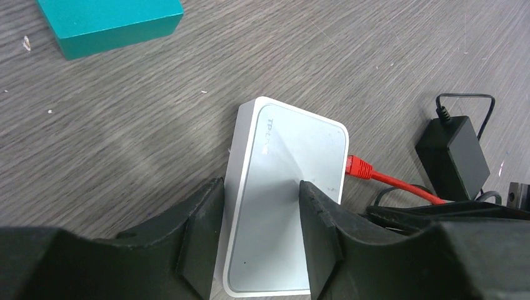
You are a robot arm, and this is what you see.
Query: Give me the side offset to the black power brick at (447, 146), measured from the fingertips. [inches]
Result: 6in to the right
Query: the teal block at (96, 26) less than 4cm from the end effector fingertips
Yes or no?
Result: no
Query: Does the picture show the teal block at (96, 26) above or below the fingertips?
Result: above
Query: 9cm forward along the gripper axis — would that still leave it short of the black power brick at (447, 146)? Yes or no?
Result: no
